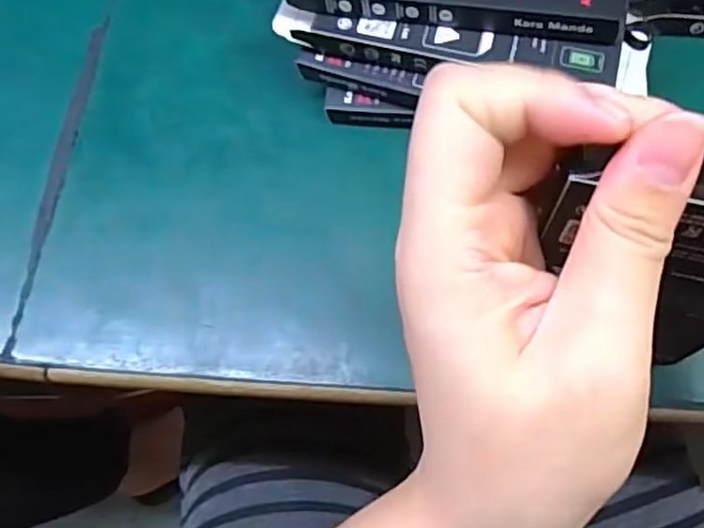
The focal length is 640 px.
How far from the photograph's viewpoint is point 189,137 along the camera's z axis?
320 mm

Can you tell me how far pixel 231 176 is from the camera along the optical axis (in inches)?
12.28

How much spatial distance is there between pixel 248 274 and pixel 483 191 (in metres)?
0.175

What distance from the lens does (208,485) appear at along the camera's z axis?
47.7 cm

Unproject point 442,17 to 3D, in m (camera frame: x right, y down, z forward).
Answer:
(0.039, -0.106, 0.268)

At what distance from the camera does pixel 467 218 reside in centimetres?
13.7

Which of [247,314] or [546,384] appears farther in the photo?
[247,314]

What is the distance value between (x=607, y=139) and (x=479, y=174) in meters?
0.029

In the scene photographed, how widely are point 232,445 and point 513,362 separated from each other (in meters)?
0.372

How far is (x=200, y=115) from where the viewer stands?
1.062 ft

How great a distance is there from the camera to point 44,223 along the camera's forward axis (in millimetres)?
318

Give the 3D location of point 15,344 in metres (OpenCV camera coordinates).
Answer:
(-0.140, 0.033, 0.300)

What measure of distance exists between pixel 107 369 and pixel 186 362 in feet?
0.107

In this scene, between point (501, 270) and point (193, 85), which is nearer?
point (501, 270)

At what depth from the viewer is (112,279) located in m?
0.304

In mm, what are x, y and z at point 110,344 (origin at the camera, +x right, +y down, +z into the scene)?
(-100, 33, 293)

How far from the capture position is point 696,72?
30.1cm

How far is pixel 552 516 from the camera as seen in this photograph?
0.143 m

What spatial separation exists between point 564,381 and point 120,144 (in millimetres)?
261

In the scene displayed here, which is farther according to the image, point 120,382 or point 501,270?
point 120,382

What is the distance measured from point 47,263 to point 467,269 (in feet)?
0.775

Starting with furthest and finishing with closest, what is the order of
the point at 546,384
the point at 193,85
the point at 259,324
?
the point at 193,85
the point at 259,324
the point at 546,384

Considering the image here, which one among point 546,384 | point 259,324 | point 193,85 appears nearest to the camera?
point 546,384
